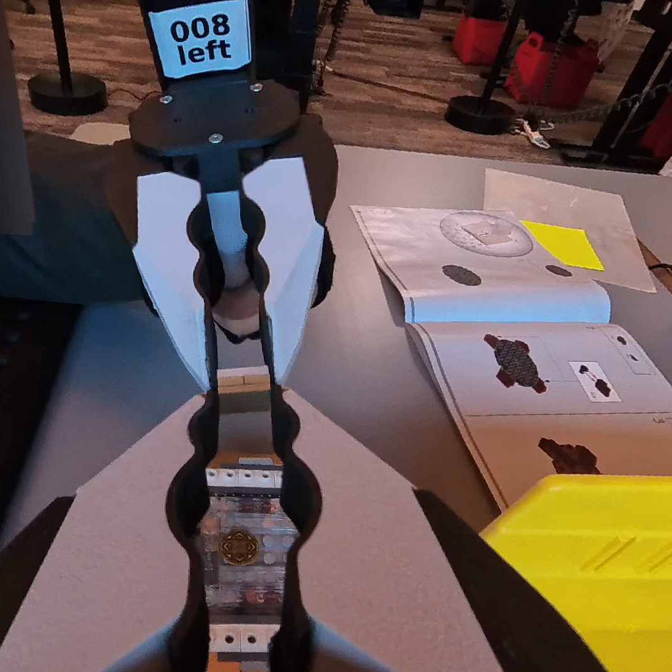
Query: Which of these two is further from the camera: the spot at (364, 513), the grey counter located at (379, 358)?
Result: the grey counter located at (379, 358)
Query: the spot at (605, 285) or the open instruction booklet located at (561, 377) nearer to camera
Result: the open instruction booklet located at (561, 377)
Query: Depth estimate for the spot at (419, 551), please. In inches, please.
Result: 3.2 inches
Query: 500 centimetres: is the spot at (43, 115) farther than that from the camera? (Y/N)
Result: N
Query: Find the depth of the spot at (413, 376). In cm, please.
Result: 36.4 centimetres
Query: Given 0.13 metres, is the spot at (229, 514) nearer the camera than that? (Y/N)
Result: N
